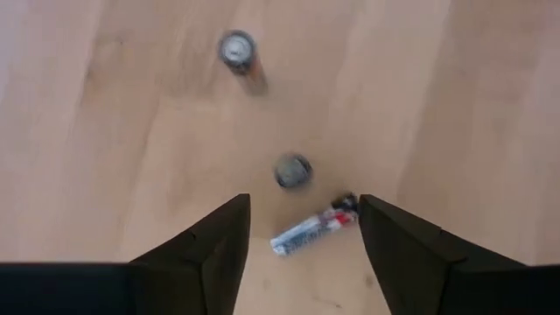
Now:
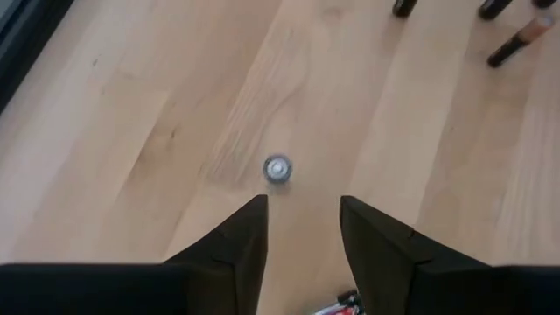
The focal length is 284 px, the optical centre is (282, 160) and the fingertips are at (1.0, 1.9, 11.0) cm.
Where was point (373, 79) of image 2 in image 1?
out of view
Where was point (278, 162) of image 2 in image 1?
[237, 41]
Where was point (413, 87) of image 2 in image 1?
out of view
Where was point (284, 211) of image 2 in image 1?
[264, 116]
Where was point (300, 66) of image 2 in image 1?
out of view
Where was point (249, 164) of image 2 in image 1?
[216, 67]
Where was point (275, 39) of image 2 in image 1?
out of view
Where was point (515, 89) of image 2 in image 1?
out of view
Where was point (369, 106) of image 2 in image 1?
out of view
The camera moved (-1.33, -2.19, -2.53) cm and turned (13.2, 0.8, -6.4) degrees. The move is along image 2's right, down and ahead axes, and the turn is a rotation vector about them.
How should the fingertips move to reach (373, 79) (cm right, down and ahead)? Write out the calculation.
Same point in image 1: out of view, so can't triangulate
Depth ~ 20.4 cm
Right of the camera = (x - centre x) * depth / focal length = (373 - 282) * 20.4 / 284 = 6.5 cm
Down from the camera = (y - centre y) * depth / focal length = (79 - 160) * 20.4 / 284 = -5.8 cm
Offset = (right, down, depth) - fingertips = (6.5, -5.8, 20.4) - (1.0, 1.9, 11.0) = (5.5, -7.7, 9.4) cm
Between the fingers? no
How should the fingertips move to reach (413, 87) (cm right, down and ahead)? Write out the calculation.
Same point in image 1: out of view, so can't triangulate
Depth ~ 20.1 cm
Right of the camera = (x - centre x) * depth / focal length = (413 - 282) * 20.1 / 284 = 9.3 cm
Down from the camera = (y - centre y) * depth / focal length = (87 - 160) * 20.1 / 284 = -5.2 cm
Offset = (right, down, depth) - fingertips = (9.3, -5.2, 20.1) - (1.0, 1.9, 11.0) = (8.3, -7.1, 9.1) cm
Between the fingers? no
